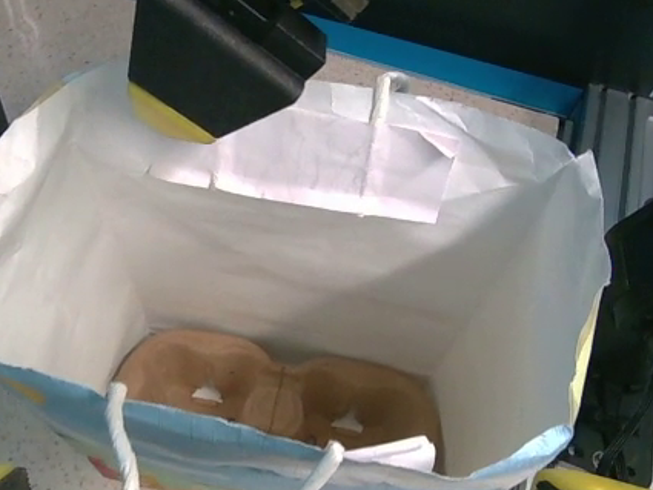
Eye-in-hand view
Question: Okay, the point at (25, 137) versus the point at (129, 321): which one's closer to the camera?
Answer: the point at (25, 137)

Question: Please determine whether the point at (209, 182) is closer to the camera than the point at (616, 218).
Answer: yes

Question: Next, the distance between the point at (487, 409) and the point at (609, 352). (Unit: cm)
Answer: 17.0cm

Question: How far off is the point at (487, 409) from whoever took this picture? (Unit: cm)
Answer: 29.9cm

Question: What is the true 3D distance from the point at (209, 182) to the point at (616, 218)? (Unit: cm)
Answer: 43.0cm

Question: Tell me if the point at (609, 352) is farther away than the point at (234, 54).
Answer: yes

